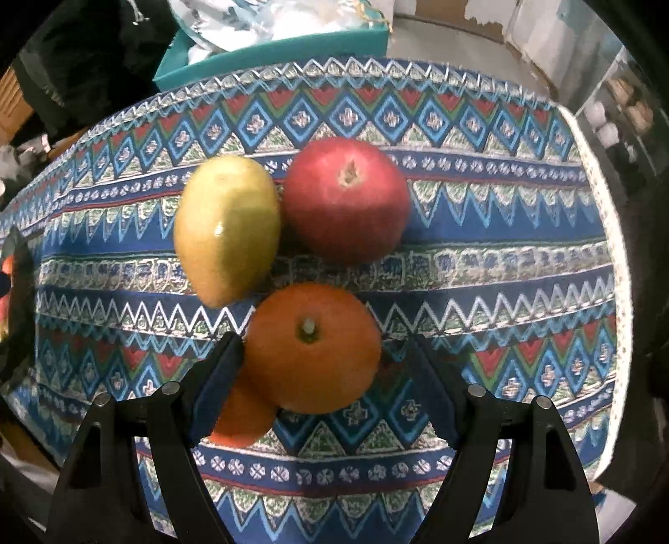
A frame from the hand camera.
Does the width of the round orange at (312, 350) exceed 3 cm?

Yes

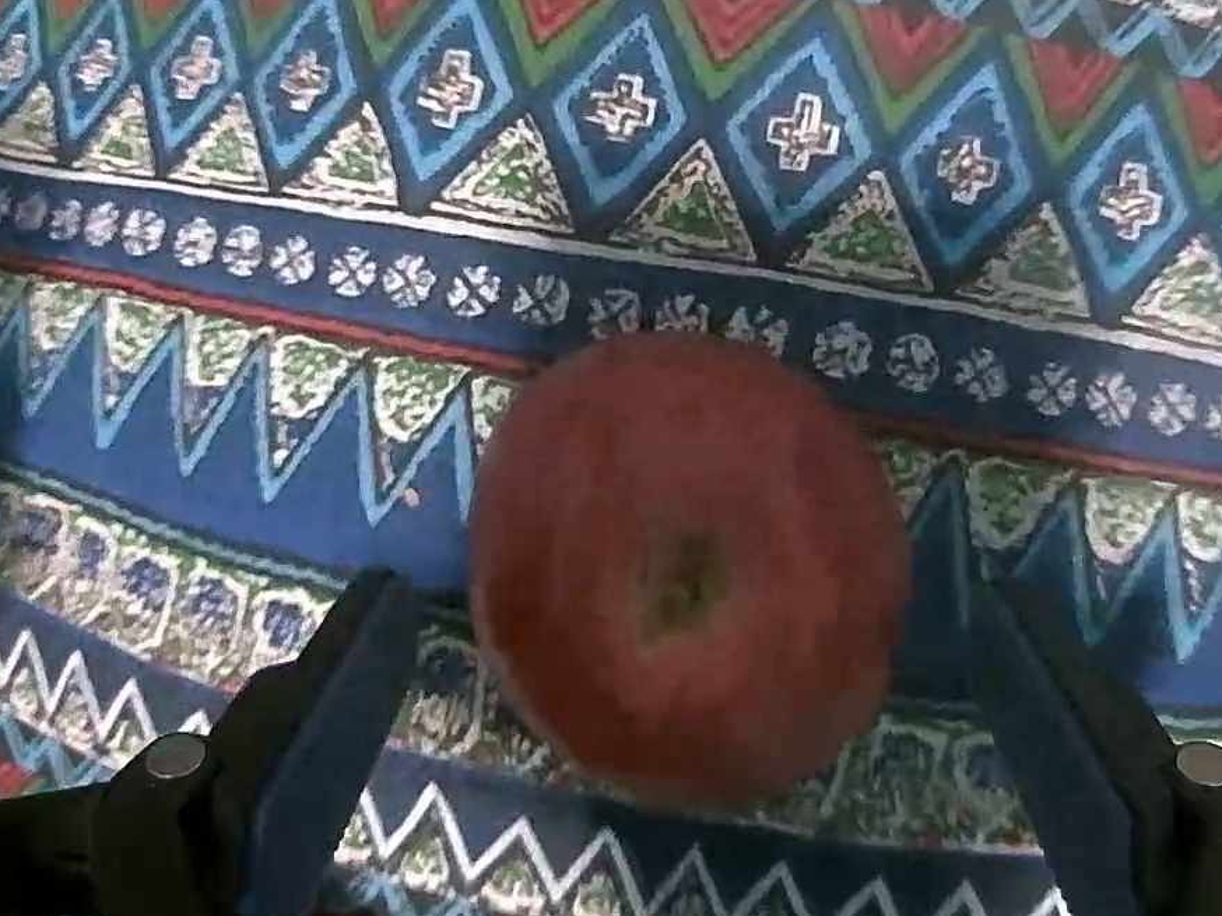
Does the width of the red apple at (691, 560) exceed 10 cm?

No

